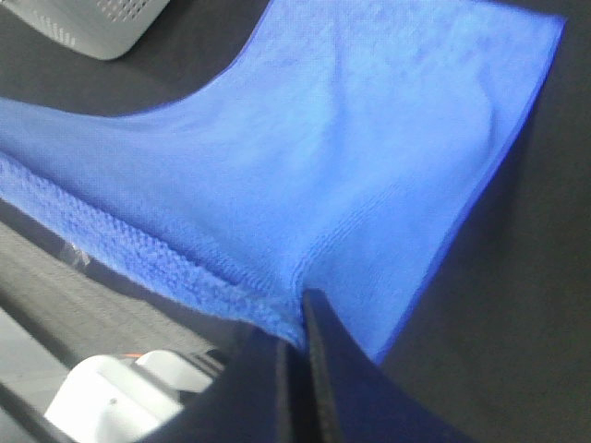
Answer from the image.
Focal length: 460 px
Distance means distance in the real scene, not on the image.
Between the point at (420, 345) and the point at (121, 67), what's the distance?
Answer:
47.6 cm
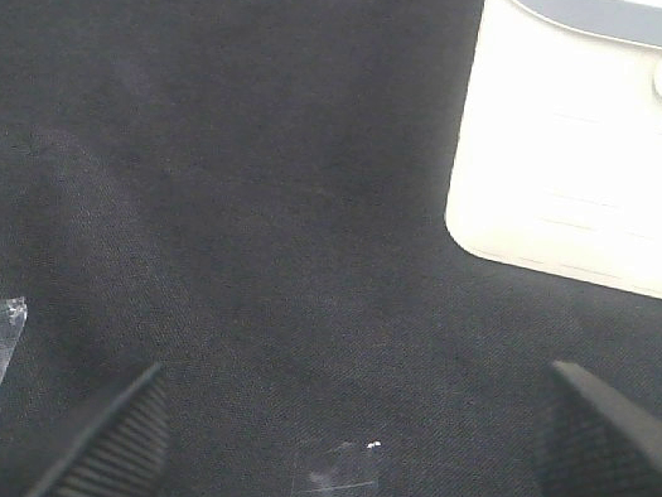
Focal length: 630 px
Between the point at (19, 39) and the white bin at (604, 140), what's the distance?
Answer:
43.0 cm
